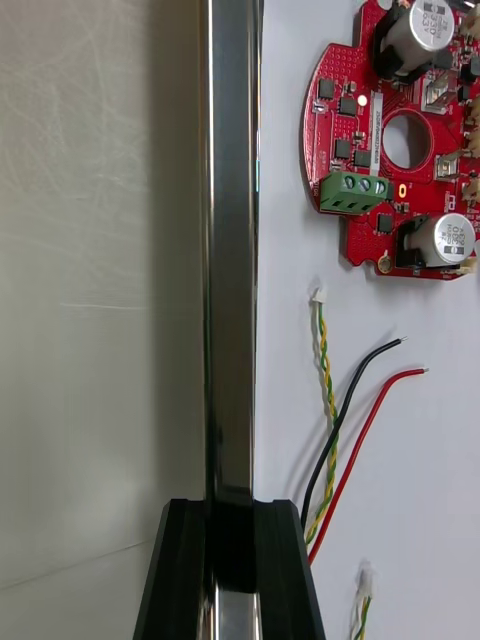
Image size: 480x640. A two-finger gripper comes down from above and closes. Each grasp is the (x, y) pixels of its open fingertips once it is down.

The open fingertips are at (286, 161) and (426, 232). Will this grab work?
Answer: No

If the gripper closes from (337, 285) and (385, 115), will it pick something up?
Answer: Yes

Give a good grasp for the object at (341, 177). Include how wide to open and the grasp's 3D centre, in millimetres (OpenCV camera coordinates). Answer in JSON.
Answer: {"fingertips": [[340, 244], [354, 145]], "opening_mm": 33, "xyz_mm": [39, -41, 131]}

